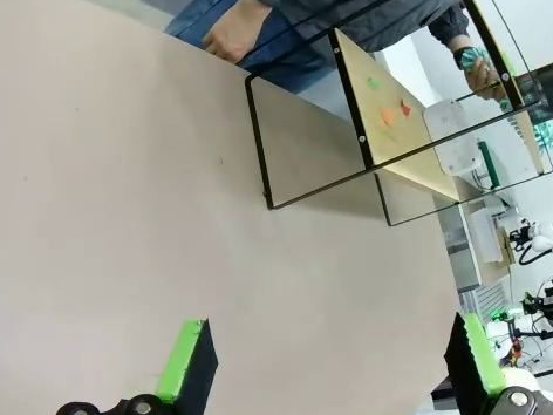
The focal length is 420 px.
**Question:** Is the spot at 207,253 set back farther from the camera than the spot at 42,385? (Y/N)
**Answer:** Y

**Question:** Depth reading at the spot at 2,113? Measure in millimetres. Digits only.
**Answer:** 308

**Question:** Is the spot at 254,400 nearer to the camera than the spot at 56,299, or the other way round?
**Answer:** spot at 56,299

